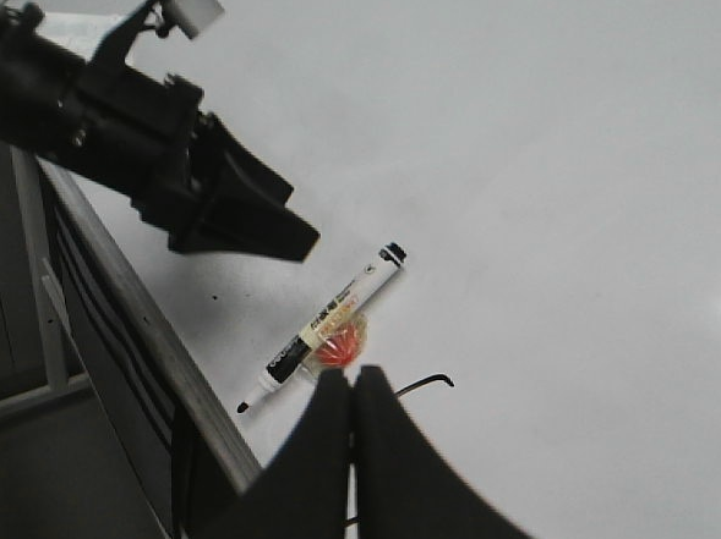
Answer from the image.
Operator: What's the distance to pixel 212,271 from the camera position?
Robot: 43.8 cm
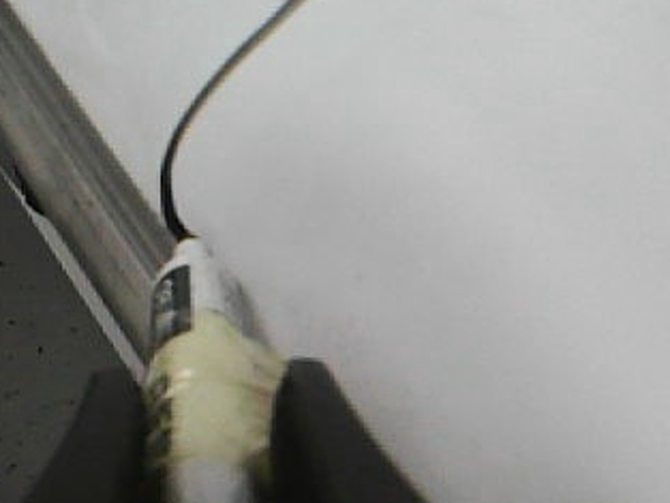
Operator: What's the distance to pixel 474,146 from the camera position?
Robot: 18.0 cm
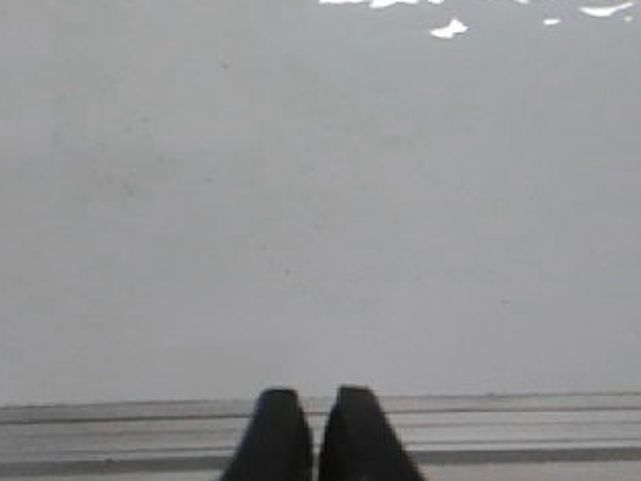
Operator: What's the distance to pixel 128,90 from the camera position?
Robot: 18.9 cm
